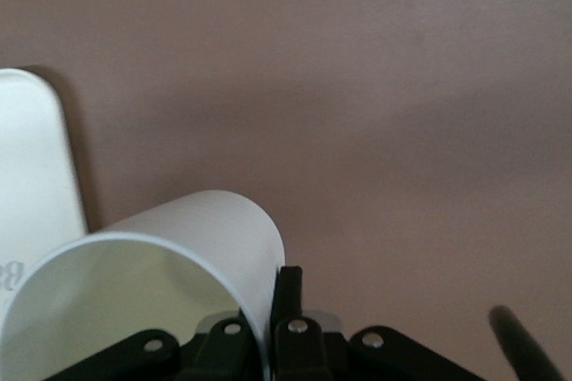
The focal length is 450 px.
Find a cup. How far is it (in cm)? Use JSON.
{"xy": [197, 257], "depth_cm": 11.7}
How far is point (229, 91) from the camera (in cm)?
32.8
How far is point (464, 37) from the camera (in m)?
0.318
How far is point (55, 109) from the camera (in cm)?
32.7
